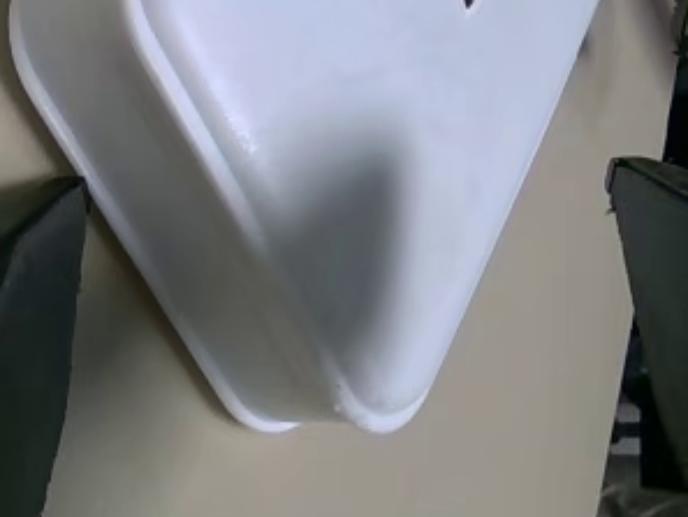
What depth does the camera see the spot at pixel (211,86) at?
112 millimetres
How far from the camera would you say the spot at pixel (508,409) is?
249 millimetres
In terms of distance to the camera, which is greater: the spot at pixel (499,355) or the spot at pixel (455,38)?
the spot at pixel (499,355)
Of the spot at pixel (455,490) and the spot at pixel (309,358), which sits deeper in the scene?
the spot at pixel (455,490)
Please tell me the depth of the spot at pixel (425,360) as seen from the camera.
149 millimetres
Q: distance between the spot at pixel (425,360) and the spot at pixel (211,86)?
60 millimetres
